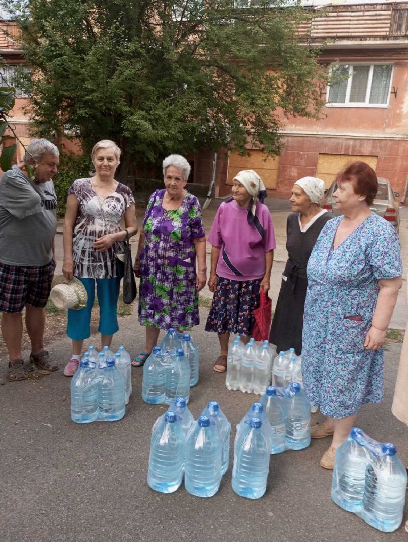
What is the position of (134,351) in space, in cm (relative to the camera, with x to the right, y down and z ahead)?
(-70, 82, 437)

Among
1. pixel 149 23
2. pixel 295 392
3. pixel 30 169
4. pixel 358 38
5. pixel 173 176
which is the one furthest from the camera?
pixel 358 38

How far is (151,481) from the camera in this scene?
2509 millimetres

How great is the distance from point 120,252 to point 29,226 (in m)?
0.74

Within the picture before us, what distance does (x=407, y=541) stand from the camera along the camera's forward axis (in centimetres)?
222

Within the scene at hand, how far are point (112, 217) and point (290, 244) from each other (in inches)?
58.2

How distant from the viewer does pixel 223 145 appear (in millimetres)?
12633

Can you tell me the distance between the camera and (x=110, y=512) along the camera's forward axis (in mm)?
2326

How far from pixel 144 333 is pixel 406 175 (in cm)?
1484

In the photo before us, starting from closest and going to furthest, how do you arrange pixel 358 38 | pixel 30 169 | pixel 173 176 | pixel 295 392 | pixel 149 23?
pixel 30 169 → pixel 295 392 → pixel 173 176 → pixel 149 23 → pixel 358 38

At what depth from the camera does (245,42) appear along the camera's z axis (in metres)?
10.6

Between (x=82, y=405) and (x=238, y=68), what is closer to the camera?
(x=82, y=405)

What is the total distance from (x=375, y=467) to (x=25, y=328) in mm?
3912

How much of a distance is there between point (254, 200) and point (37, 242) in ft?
5.89

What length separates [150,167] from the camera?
14136mm

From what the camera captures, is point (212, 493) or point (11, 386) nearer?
point (212, 493)

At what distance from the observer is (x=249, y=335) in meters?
3.80

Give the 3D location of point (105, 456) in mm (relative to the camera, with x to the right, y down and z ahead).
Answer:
(-634, 1190, 2775)

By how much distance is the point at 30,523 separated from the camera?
223 cm

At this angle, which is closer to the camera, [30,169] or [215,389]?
[30,169]

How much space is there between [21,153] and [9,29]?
7.67 metres

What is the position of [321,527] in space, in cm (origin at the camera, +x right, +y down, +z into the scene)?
(63, 136, 230)

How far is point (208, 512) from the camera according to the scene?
2.36 metres
